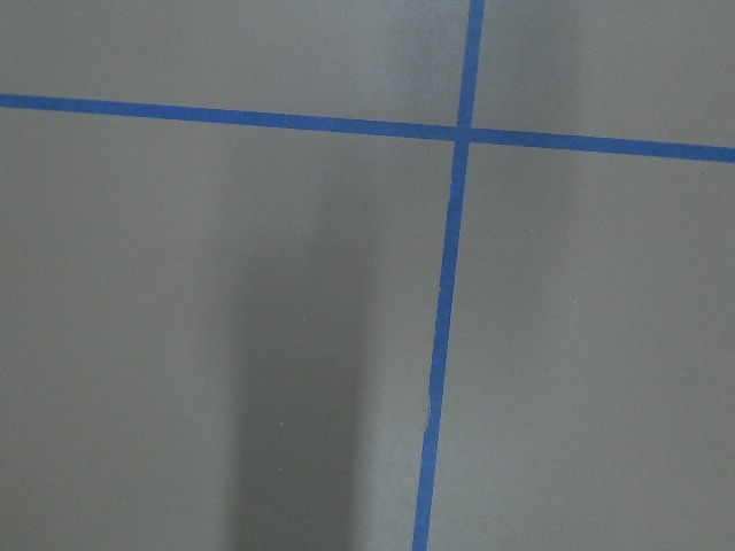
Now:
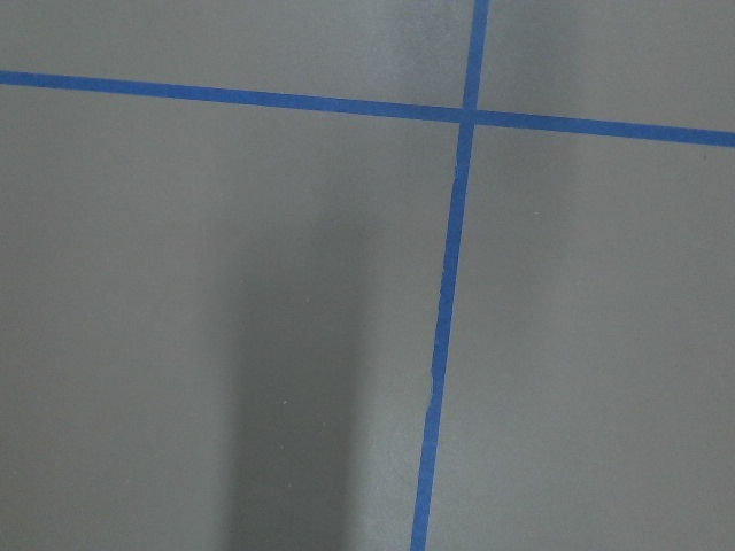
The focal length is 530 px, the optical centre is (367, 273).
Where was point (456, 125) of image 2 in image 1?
[451, 143]
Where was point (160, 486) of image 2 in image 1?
[158, 509]
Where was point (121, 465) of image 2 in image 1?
[118, 488]
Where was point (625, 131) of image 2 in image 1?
[621, 147]
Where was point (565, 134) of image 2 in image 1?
[561, 152]
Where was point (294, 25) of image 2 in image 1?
[287, 44]
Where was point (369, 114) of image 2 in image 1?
[363, 133]
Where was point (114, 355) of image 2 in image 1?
[110, 378]
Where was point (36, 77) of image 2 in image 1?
[28, 99]
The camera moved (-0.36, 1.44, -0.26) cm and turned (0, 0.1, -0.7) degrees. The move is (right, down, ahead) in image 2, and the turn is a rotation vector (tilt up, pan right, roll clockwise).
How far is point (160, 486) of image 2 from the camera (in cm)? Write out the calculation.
Same point in image 1: (158, 509)
Lens distortion: small
Without the rotation = (158, 509) rotated by (0, -0.1, 0.7) degrees = (154, 507)
Parallax in y = 507 − 486 = 21 px
Pixels from centre = 507 − 273 = 234 px
Depth = (focal length × move down − pixels from centre × move ahead) ÷ parallax = (530 × 1.44 − 234 × (-0.26)) ÷ 21 = (763.2 − (-60.84)) ÷ 21 = 824.04 ÷ 21 = 39.2 cm
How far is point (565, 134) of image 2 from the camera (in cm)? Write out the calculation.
Same point in image 1: (561, 152)
Lens distortion: small
Without the rotation = (561, 152) rotated by (0, -0.1, 0.7) degrees = (561, 154)
Parallax in y = 154 − 134 = 20 px
Pixels from centre = 154 − 273 = -119 px
Depth = (focal length × move down − pixels from centre × move ahead) ÷ parallax = (530 × 1.44 − (-119) × (-0.26)) ÷ 20 = (763.2 − 30.94) ÷ 20 = 732.26 ÷ 20 = 36.6 cm
